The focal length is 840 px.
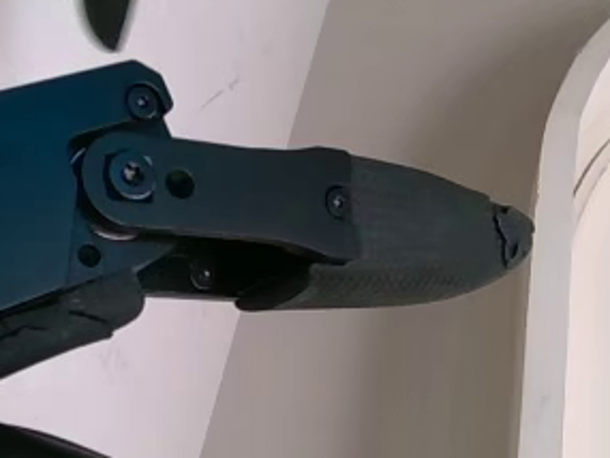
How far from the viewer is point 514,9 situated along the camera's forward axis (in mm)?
980

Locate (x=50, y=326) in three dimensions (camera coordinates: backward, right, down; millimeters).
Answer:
(-85, -27, 10)

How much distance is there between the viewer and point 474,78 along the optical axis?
36.88 inches

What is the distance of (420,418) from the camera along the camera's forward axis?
72.2 centimetres

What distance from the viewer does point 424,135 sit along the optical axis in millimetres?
903

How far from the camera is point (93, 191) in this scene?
3.33 inches

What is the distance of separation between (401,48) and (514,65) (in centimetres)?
12.2

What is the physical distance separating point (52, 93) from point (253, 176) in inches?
0.94

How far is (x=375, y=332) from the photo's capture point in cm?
76.8

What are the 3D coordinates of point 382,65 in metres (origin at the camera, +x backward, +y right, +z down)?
(-0.964, 0.081, -0.178)

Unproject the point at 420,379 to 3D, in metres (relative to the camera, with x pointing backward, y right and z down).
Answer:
(-0.740, 0.098, 0.131)

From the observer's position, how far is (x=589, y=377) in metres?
0.693

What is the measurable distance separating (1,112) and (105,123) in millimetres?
11

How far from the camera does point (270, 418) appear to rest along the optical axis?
739mm

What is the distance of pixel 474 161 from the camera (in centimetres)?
87.7
